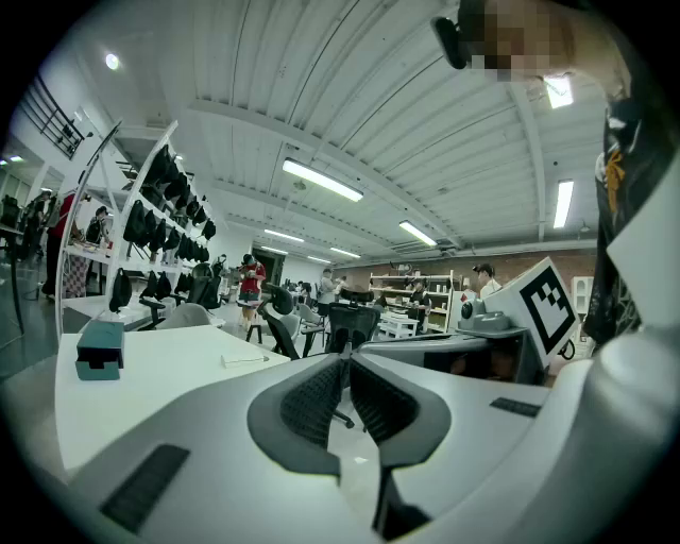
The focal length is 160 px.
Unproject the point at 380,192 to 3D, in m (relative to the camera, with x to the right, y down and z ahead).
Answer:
(0.651, -1.416, 2.554)

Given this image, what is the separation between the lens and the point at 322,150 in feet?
5.656

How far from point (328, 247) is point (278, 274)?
1804 millimetres

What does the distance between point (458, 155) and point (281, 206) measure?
11.196 feet

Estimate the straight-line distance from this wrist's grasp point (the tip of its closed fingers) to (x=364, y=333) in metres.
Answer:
1.591

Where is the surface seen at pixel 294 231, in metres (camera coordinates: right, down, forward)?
(-1.493, -1.362, 4.774)

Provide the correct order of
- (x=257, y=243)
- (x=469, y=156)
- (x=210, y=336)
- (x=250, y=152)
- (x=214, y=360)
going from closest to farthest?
(x=214, y=360) < (x=210, y=336) < (x=469, y=156) < (x=250, y=152) < (x=257, y=243)

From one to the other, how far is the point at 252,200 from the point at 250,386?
442.4 cm

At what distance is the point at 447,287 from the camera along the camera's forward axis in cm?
355.2

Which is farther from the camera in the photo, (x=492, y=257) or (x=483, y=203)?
(x=492, y=257)

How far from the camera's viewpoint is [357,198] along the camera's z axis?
7.664ft

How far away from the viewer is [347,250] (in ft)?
16.937

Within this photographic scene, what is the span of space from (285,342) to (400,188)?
270.9 cm

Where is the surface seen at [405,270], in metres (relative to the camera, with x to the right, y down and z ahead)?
(1.882, -0.137, 4.679)

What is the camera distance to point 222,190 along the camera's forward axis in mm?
2741

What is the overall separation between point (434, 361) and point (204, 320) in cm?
159.8

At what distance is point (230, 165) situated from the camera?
2231 millimetres

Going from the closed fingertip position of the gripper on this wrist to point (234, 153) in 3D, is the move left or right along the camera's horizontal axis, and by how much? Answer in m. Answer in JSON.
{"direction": "left", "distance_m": 1.778}

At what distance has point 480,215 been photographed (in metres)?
2.429

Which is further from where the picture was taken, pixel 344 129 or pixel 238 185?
pixel 238 185

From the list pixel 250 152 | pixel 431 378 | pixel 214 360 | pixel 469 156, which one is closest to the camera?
pixel 431 378

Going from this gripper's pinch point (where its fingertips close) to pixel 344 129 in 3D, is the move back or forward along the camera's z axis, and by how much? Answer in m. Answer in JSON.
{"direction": "forward", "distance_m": 1.400}

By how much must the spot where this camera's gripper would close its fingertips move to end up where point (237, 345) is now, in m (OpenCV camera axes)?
(-0.543, 0.307, 0.583)

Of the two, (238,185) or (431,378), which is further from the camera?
(238,185)

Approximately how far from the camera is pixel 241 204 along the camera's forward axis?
144.32 inches

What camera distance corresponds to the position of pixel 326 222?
390.0 cm

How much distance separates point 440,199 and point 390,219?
128.3 cm
